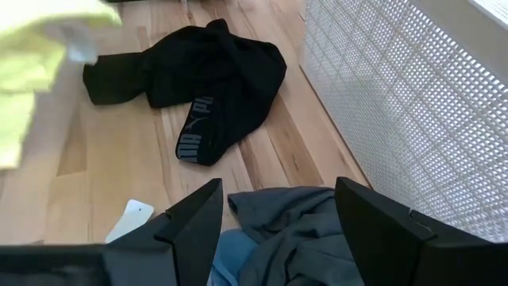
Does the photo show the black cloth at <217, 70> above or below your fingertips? above
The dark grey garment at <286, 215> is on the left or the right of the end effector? right
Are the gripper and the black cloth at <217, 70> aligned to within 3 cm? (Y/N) N
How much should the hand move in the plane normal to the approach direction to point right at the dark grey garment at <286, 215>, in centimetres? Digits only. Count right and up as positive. [1.6, -10.1]
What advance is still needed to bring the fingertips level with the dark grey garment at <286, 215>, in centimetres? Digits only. 11.6
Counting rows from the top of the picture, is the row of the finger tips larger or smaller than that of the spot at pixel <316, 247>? smaller
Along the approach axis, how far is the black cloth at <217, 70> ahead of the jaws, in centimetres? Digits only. 27.8
